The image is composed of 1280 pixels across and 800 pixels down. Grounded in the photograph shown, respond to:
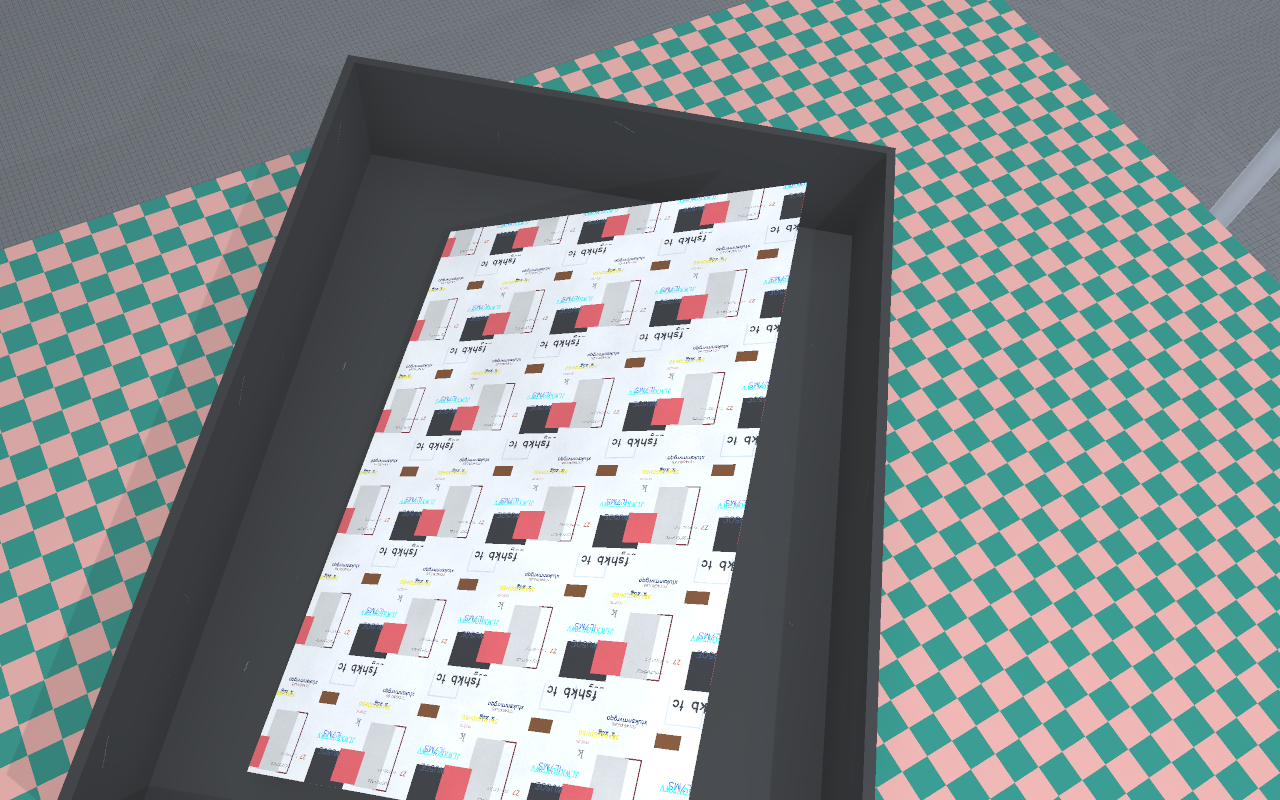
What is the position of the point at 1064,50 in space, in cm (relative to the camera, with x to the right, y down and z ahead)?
(69.6, -57.3, 178.2)

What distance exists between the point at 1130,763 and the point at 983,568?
110 millimetres

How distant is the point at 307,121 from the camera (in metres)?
1.566

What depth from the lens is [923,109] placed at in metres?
0.710

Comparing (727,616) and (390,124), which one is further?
(390,124)

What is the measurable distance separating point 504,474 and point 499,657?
8.8 centimetres

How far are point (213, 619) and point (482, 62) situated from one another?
130.4 centimetres

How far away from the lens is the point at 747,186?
2.049 ft

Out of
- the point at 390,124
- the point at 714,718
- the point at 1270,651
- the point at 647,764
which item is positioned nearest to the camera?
the point at 647,764

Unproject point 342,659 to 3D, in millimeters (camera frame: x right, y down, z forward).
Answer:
(-132, 115, 482)

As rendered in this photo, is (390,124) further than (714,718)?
Yes

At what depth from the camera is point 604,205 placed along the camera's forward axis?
643 mm

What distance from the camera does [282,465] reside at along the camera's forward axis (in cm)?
54.4

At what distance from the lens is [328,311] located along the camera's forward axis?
23.25 inches

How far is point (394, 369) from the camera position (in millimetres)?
577

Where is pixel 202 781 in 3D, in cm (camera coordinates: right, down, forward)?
(-18.9, 16.5, 46.9)

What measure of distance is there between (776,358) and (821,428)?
0.157 ft

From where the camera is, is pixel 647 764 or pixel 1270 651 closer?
pixel 647 764

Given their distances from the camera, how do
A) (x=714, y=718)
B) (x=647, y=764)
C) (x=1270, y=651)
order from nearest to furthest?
(x=647, y=764), (x=714, y=718), (x=1270, y=651)

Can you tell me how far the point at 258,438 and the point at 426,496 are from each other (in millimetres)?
93

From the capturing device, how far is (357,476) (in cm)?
54.5

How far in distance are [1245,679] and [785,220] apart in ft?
1.058

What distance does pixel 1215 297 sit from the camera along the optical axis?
2.147 feet
